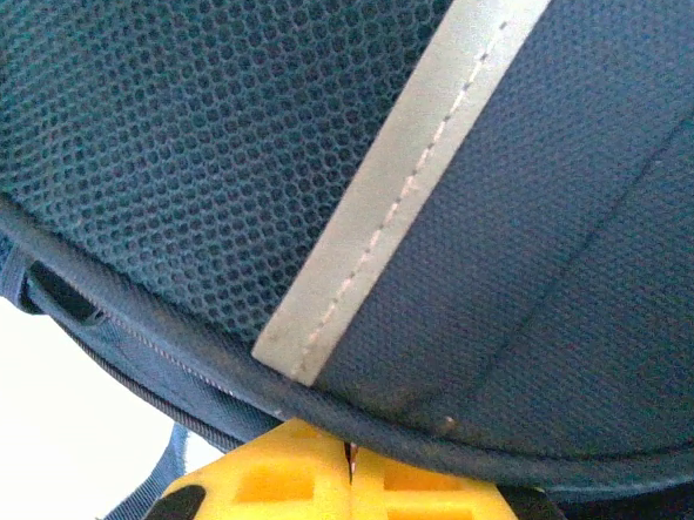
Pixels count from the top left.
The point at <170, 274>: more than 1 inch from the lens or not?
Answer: yes
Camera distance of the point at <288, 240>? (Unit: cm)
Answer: That's 7.3 centimeters.
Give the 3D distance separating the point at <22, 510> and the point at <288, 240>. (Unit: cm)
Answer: That's roughly 22.6 centimeters.
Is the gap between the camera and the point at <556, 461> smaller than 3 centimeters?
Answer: no
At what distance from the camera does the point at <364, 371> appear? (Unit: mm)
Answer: About 72 millimeters from the camera.
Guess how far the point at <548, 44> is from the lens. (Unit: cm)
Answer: It's 6.5 centimeters away.
